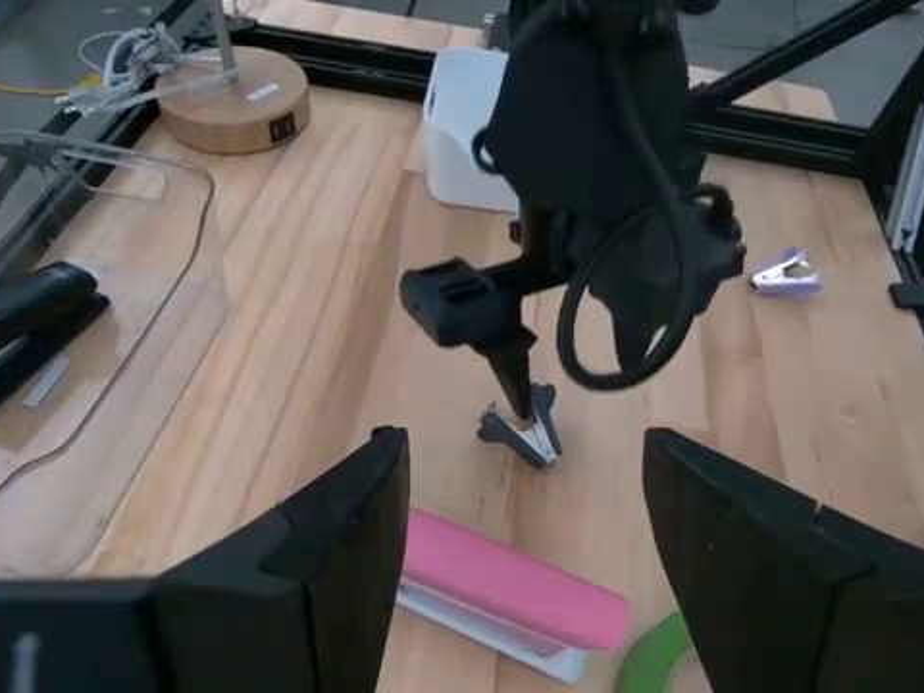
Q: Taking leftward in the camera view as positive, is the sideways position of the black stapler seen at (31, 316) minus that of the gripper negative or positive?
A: Positive
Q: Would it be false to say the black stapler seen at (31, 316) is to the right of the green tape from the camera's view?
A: Yes
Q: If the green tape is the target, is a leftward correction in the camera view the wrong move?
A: Yes
